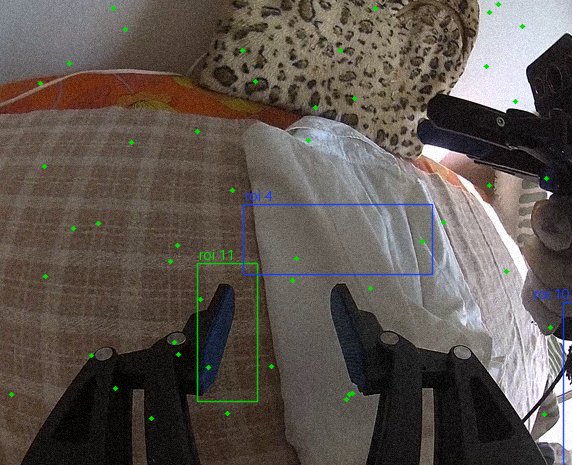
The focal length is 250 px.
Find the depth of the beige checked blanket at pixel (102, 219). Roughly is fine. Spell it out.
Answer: thirteen centimetres
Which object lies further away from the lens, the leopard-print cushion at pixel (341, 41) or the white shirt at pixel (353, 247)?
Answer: the leopard-print cushion
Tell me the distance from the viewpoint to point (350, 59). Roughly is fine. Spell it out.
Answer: twenty-seven centimetres
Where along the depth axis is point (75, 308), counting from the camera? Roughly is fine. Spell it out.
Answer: ten centimetres
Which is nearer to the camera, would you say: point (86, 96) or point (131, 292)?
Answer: point (131, 292)
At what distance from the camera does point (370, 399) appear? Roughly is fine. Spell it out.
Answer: twelve centimetres
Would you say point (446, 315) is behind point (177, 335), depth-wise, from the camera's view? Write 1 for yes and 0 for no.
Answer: 1
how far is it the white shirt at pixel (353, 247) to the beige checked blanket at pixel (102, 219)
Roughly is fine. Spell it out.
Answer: sixteen centimetres
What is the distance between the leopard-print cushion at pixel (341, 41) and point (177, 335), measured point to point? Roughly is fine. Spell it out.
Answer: thirty-five centimetres
